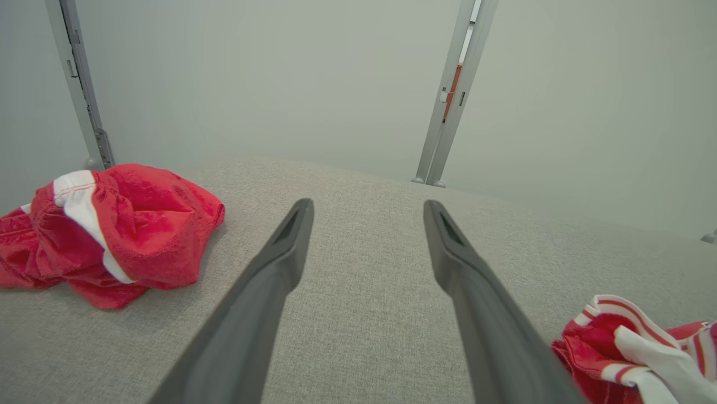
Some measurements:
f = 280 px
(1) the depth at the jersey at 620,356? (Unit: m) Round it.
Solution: about 0.19 m
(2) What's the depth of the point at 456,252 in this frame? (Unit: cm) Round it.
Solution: about 8 cm
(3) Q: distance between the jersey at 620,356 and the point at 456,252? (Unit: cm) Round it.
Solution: about 21 cm
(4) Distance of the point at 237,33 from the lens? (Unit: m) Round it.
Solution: about 0.69 m
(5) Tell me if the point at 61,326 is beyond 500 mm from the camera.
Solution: no
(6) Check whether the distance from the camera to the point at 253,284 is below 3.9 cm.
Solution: no
